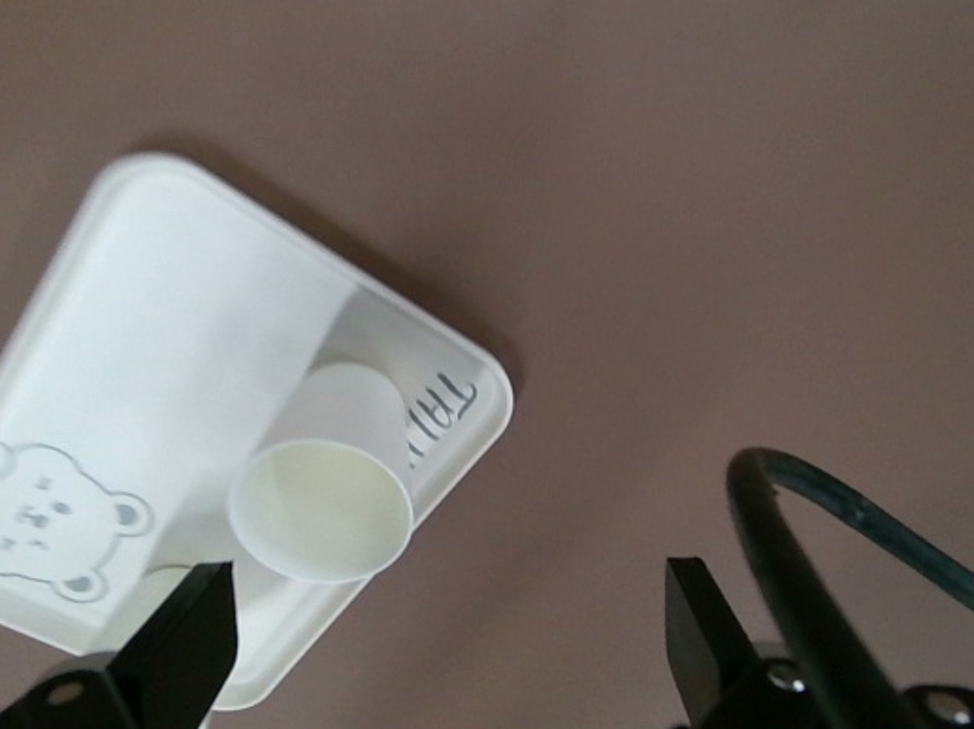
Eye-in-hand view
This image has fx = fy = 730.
**How far does the cup at (332, 526) sit from the gripper fingertips?
Options: 62cm | 121cm | 32cm | 17cm**
17cm

**How far should the end effector advance along its axis to be level with the tray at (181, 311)?
Options: 38cm | 20cm | 133cm | 71cm**
20cm

**Give me the side offset to the tray, measured from the fingertips.
Options: left by 14cm | right by 14cm**
left by 14cm

